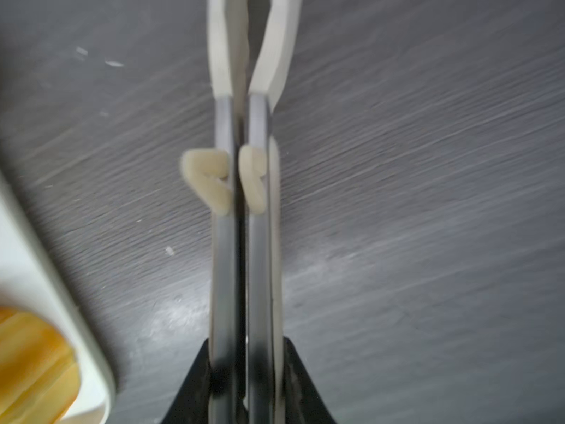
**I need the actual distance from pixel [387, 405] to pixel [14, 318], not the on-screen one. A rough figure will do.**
243 mm.

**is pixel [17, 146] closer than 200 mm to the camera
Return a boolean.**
True

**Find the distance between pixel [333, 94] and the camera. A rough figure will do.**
125 mm.

